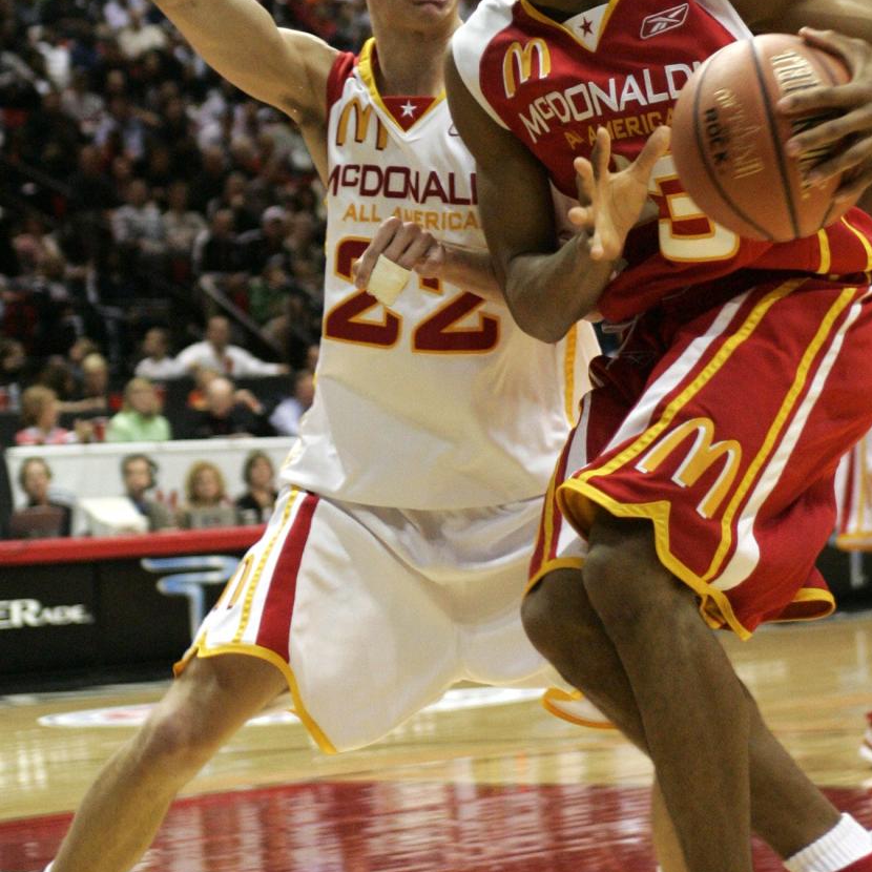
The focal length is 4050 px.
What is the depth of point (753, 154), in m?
5.076
